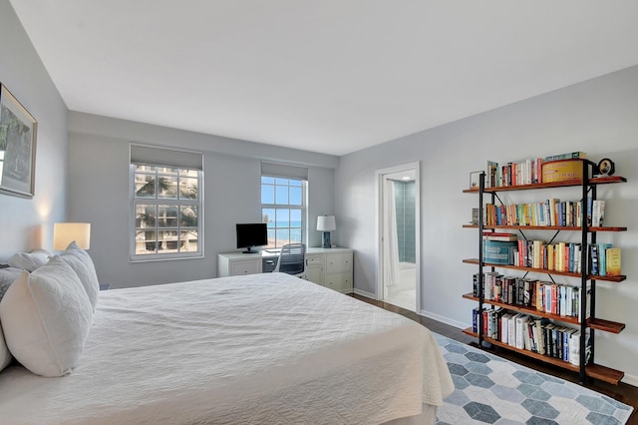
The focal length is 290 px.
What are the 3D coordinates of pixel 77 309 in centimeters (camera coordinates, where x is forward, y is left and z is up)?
(124, 103, -41)

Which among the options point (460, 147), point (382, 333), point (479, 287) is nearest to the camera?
point (382, 333)

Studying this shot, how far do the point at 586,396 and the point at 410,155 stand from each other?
2.94 metres

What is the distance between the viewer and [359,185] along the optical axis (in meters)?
4.93

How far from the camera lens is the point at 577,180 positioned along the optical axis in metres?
2.30

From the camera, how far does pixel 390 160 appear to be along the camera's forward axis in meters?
4.34

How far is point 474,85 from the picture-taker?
2.55m

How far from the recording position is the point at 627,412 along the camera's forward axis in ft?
6.25

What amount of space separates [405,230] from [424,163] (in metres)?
3.06

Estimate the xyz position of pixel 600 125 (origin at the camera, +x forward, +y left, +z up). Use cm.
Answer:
(243, -235, 73)

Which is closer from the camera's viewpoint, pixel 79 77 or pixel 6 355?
pixel 6 355

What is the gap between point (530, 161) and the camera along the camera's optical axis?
8.77 ft

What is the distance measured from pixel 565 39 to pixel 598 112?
0.94 meters

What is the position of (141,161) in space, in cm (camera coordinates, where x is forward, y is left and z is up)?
(377, 231, 67)

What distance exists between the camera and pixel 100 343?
137 cm

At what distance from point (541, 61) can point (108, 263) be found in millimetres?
4788

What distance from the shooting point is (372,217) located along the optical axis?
184 inches

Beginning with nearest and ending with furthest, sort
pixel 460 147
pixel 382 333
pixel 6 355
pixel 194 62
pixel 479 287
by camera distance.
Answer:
pixel 6 355
pixel 382 333
pixel 194 62
pixel 479 287
pixel 460 147

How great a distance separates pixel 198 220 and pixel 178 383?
342 centimetres

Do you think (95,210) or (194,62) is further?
(95,210)

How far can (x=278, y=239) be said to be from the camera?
196 inches

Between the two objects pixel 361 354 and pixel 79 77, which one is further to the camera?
pixel 79 77

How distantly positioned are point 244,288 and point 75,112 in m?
2.89
